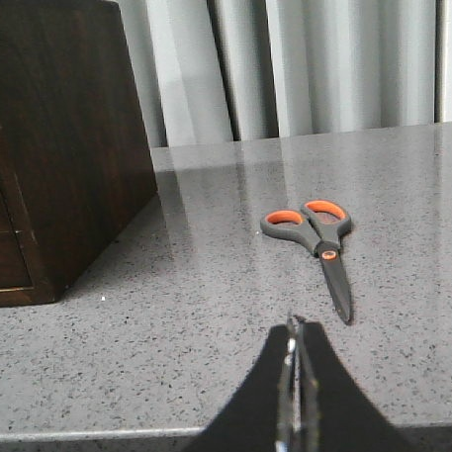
Q: How far to the side of the end effector does the drawer at (1, 269) lie?
1: left 20.3 cm
2: right 20.3 cm
A: 1
Q: Compute the distance along the gripper's forward axis from the finger tips to the drawer at (1, 269).
1: 6.6 cm
2: 11.8 cm
3: 21.3 cm
A: 3
